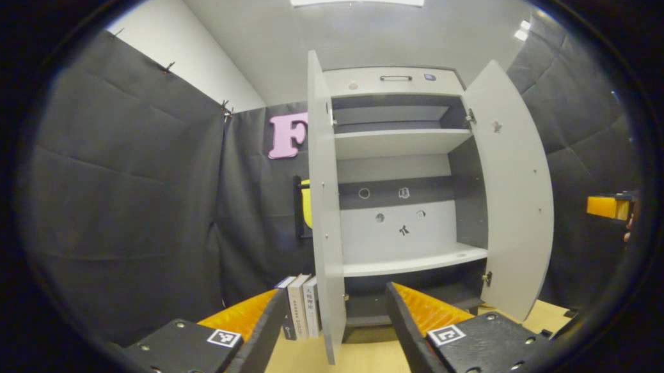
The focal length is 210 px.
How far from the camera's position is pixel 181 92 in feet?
3.078

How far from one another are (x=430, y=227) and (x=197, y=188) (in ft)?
3.865

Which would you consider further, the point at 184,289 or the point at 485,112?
the point at 184,289

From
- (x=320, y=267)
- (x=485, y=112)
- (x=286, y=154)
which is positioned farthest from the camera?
(x=286, y=154)

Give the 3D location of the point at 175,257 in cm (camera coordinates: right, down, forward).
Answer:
(-86.2, 44.2, 81.8)

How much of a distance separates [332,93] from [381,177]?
1.330 feet

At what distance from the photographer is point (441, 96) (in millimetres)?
595

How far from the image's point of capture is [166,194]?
2.741ft

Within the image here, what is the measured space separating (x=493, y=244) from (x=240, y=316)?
0.683 meters

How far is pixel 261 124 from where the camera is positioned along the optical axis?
1038 millimetres

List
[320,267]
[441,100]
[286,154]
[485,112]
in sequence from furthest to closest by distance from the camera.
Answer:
[286,154], [441,100], [485,112], [320,267]

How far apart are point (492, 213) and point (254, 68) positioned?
2.668m

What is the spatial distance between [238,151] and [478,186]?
1106 millimetres

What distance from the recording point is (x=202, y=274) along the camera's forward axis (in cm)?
86.7

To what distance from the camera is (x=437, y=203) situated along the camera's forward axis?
769 millimetres

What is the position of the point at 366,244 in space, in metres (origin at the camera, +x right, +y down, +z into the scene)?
(0.136, 0.259, 0.758)

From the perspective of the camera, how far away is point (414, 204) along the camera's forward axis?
0.772 metres

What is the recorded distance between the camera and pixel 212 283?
0.886 meters

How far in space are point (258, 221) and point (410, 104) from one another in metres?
0.891

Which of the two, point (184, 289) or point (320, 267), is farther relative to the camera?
point (184, 289)

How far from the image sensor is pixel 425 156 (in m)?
0.789

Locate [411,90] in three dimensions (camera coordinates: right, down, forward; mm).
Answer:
(270, -372, 587)

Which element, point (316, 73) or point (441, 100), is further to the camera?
point (441, 100)
